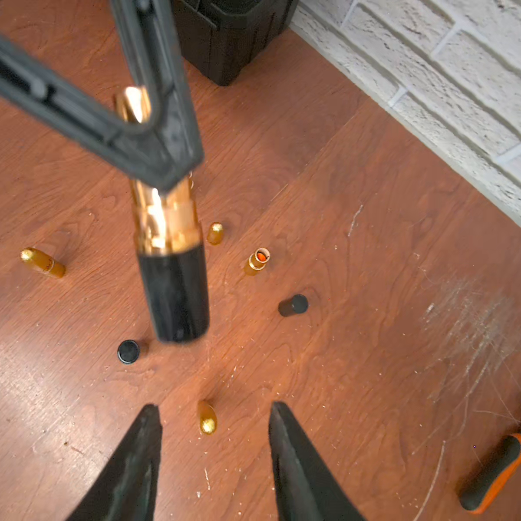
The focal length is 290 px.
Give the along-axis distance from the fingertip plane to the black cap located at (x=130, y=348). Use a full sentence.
Measured along the approach axis, the fingertips are short of the black cap located at (x=130, y=348) by 13 cm.

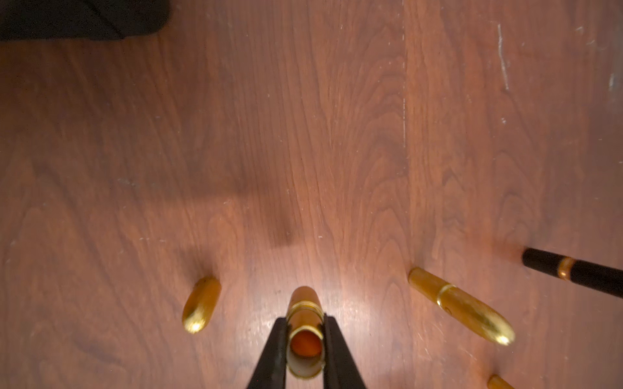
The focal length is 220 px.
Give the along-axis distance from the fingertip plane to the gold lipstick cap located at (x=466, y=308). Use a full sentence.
Measured along the approach axis, the fingertips are short of the gold lipstick cap located at (x=466, y=308) by 4 cm.

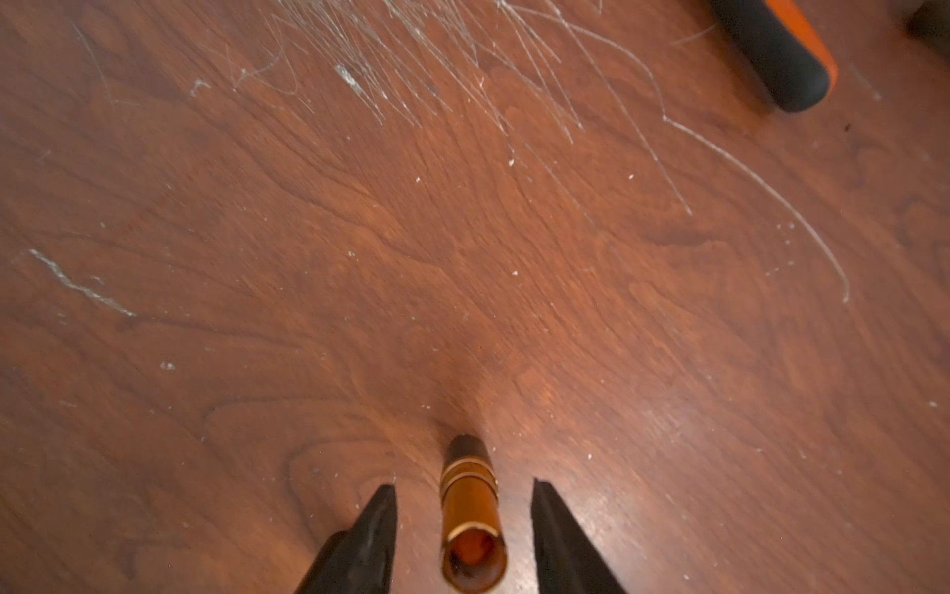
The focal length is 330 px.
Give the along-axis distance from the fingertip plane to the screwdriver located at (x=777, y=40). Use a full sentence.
Measured along the approach axis, the fingertips are short of the screwdriver located at (x=777, y=40) by 11 cm.

